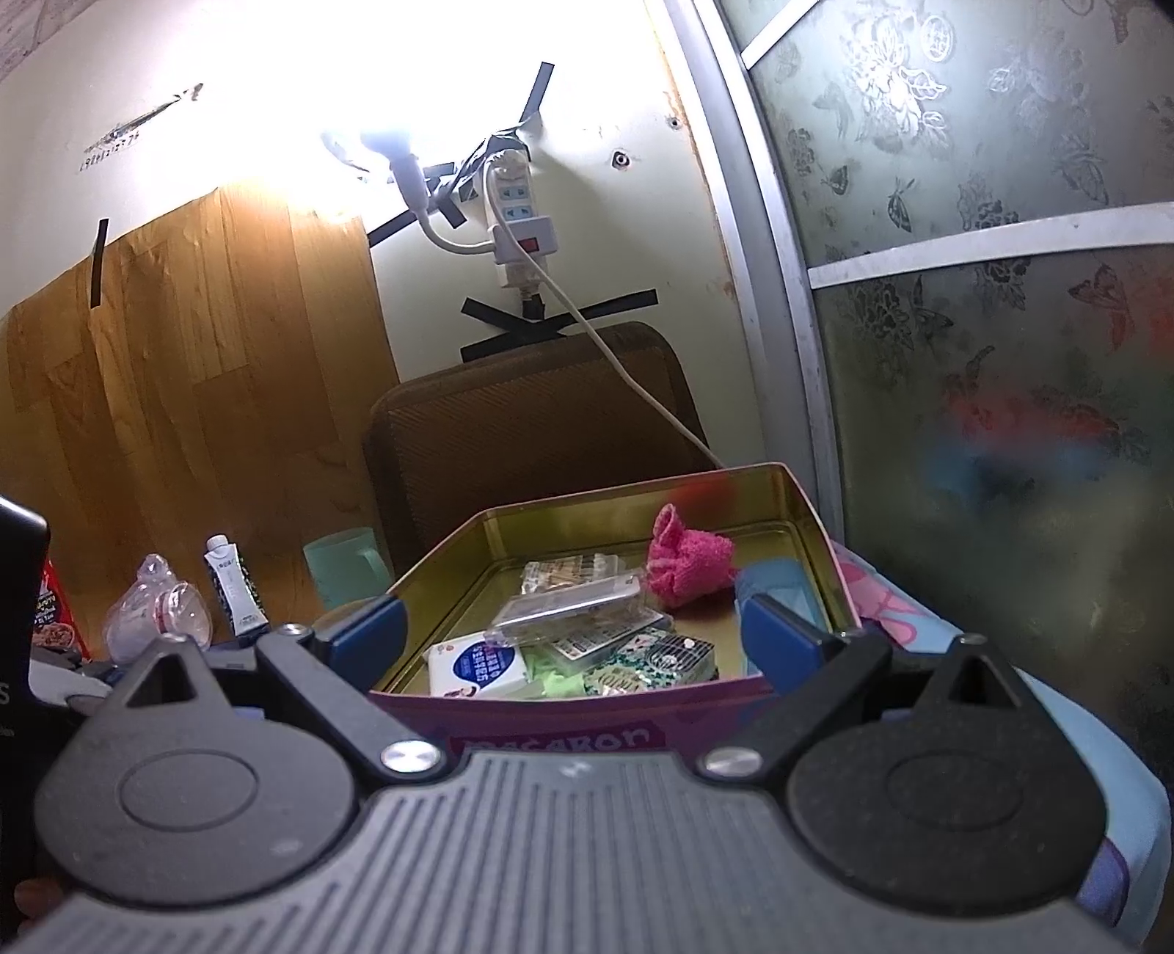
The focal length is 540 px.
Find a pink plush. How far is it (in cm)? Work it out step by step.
Position in the image: (687, 561)
Edge pixels: (650, 544), (722, 588)
Span in pixels = √((722 − 650)² + (588 − 544)²) = 84 px
Actual span ≈ 6.3 cm
Depth = focal length × actual span / span in pixels = 540 × 6.3 / 84 = 40.5 cm
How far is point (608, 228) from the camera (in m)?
0.59
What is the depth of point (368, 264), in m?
0.55
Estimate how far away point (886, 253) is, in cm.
39.9
